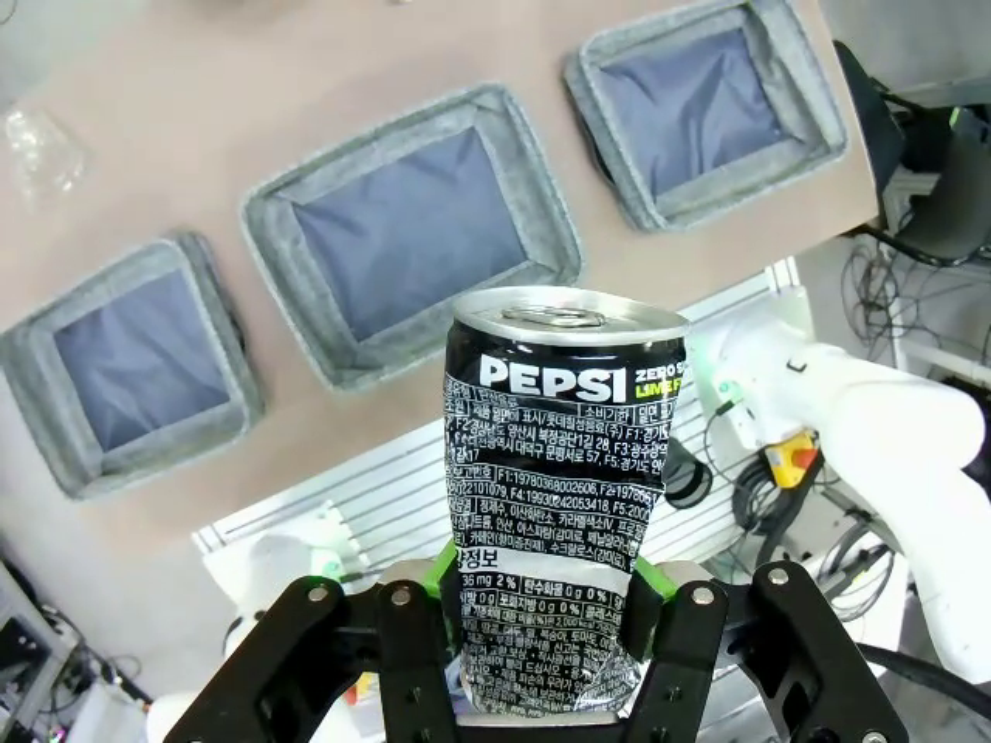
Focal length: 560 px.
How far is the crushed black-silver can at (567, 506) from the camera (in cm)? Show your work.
Actual size ≈ 4.1 cm
Edges: (448, 497), (651, 513)
Apparent size = sqrt((651 - 448)^2 + (513 - 497)^2) = 204 px
Distance = focal length * actual size / apparent size = 560 * 4.1 / 204 = 11.3 cm
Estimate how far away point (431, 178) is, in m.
0.56
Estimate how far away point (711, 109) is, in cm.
57.7
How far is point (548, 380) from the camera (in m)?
0.10
